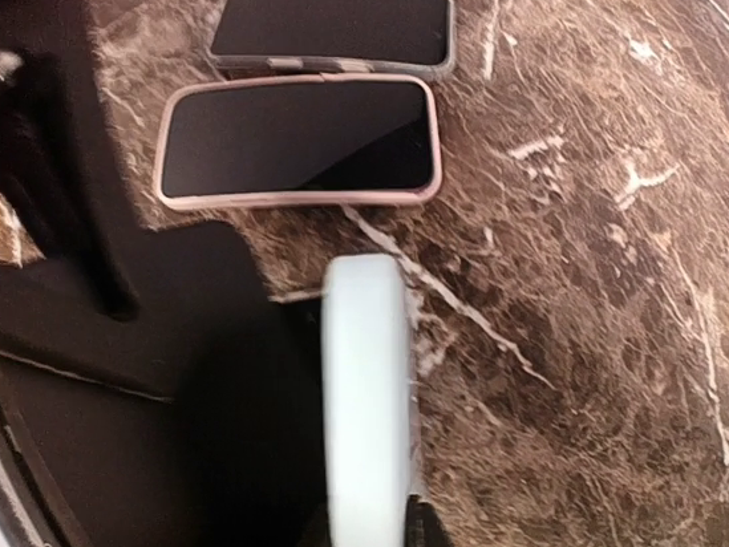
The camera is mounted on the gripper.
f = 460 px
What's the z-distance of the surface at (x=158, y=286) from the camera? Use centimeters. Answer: approximately 7.9 cm
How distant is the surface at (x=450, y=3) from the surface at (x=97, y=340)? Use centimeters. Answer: approximately 28.1 cm
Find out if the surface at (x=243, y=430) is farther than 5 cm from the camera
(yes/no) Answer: yes
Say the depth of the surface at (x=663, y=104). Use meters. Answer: approximately 0.261 m
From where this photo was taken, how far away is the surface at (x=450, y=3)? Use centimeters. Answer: approximately 25.3 cm
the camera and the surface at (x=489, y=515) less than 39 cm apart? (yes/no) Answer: yes
